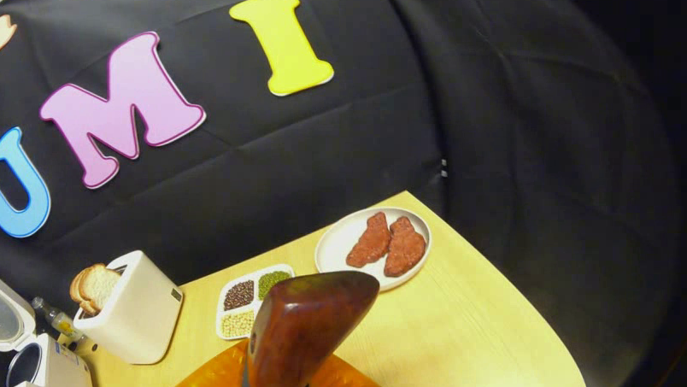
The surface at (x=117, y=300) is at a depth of 29 cm.
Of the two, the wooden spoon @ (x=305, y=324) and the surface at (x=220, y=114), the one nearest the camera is the wooden spoon @ (x=305, y=324).
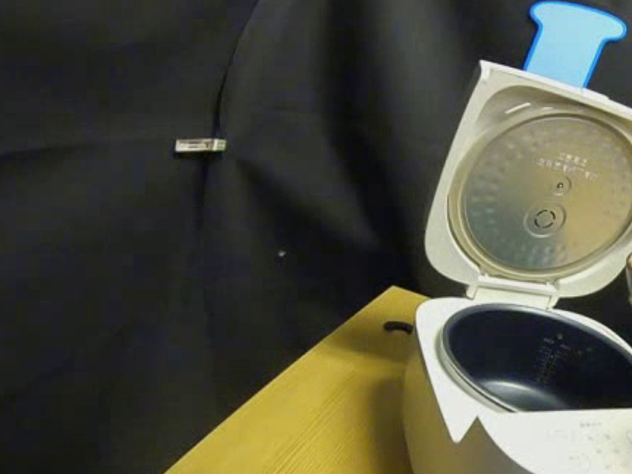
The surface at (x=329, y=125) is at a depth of 84 cm.
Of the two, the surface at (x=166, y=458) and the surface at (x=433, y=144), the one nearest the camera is the surface at (x=433, y=144).
